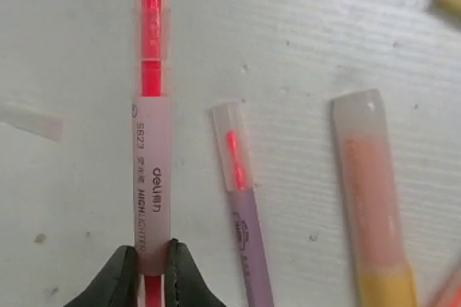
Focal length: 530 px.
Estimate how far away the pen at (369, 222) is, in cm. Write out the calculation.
True span ≈ 2.0 cm
Edge pixels: (350, 226), (399, 218)
Span in pixels = √((399 - 350)² + (226 - 218)²) = 50 px
Distance = focal length × true span / span in pixels = 530 × 2.0 / 50 = 21.2 cm
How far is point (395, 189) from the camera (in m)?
0.229
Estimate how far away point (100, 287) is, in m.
0.109
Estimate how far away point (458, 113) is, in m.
0.224
